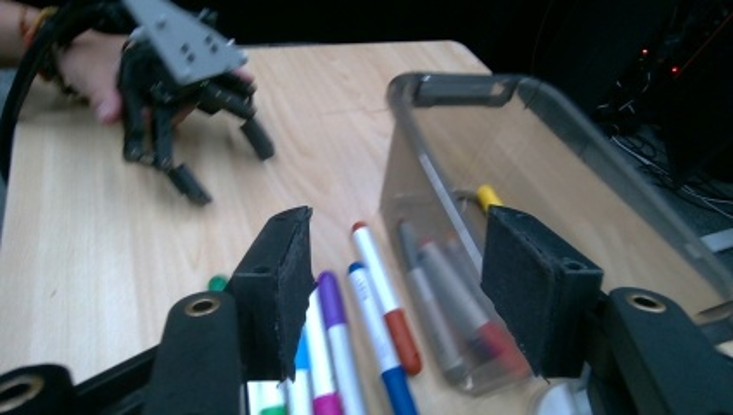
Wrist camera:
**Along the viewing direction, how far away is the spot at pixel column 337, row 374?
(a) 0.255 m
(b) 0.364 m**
a

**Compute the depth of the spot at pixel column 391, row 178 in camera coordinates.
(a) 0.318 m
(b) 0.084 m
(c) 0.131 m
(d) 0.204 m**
a

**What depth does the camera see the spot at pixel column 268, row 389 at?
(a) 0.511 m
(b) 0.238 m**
b

